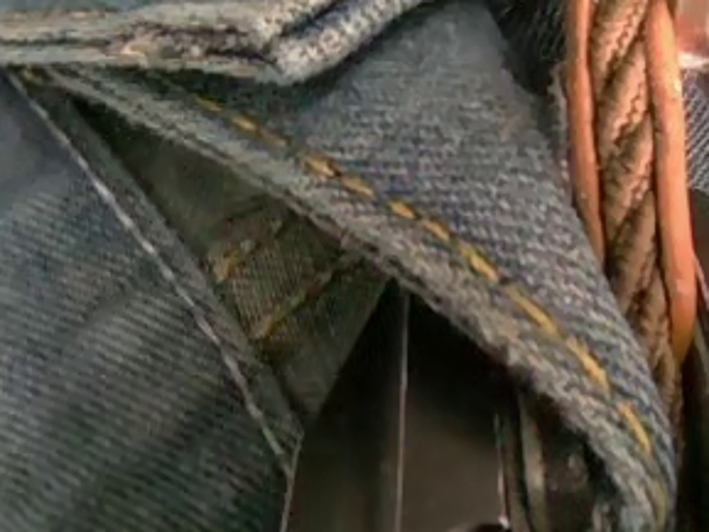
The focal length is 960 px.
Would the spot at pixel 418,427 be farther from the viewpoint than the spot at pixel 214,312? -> no
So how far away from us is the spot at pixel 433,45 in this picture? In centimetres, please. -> 7.4 centimeters
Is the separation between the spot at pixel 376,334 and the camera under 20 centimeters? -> yes
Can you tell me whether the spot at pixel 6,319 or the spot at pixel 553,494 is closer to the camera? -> the spot at pixel 553,494
